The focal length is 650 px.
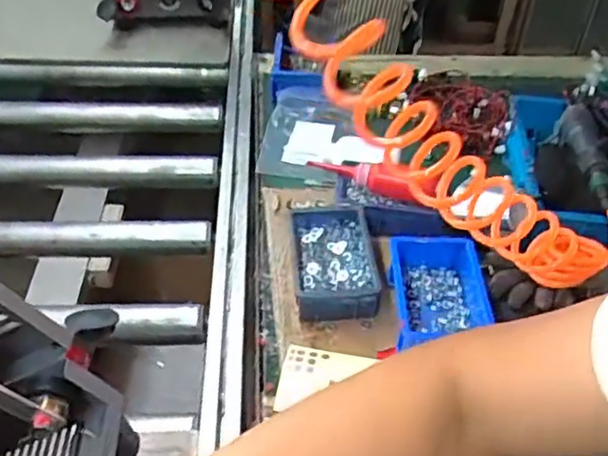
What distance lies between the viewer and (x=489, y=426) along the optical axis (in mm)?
356

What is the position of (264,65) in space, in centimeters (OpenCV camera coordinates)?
(-7.3, -29.7, 118.3)

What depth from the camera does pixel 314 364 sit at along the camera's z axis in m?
0.665

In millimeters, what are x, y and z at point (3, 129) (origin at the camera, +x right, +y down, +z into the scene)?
(-499, -165, 1090)

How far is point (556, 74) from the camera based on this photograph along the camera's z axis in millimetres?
1179

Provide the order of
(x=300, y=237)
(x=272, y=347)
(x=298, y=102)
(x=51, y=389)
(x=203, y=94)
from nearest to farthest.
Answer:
(x=51, y=389) → (x=272, y=347) → (x=300, y=237) → (x=298, y=102) → (x=203, y=94)

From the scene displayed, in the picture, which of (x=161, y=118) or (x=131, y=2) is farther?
(x=131, y=2)

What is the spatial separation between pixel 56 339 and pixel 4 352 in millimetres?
55

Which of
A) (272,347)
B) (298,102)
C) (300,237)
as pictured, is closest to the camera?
(272,347)

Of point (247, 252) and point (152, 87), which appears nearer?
point (247, 252)

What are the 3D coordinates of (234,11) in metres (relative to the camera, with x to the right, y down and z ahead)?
(-0.139, -0.434, 1.304)

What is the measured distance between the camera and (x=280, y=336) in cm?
71.0

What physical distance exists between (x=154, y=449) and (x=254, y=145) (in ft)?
1.801

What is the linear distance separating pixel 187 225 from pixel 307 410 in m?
0.541

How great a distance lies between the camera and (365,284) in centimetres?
72.0

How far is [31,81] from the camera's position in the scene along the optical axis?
3.898 ft

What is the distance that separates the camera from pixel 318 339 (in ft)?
2.319

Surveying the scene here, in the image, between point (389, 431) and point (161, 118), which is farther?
point (161, 118)

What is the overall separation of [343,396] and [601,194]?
53.8cm

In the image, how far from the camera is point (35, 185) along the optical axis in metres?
0.975

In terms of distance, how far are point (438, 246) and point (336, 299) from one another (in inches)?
5.71

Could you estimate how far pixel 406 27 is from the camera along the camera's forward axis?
4.704 feet

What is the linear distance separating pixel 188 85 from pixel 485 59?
552 millimetres
